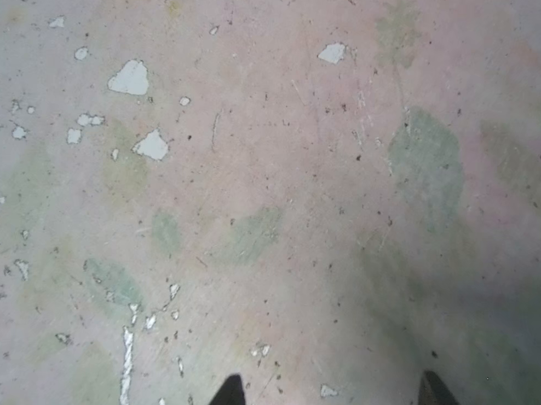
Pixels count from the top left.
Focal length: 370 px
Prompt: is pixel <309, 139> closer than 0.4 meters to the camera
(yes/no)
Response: Yes

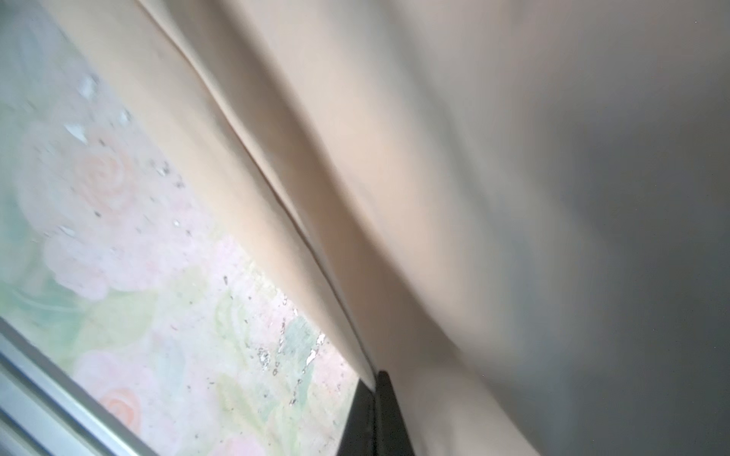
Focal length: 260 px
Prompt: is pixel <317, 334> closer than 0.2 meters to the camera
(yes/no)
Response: Yes

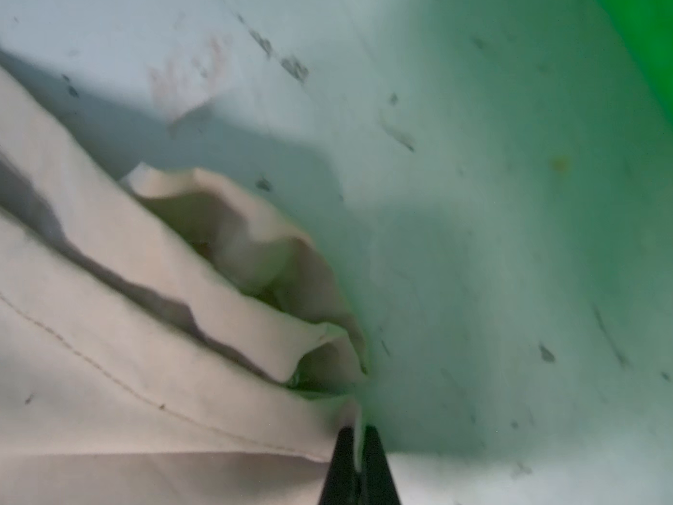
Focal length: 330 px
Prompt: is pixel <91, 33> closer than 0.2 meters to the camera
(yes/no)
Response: Yes

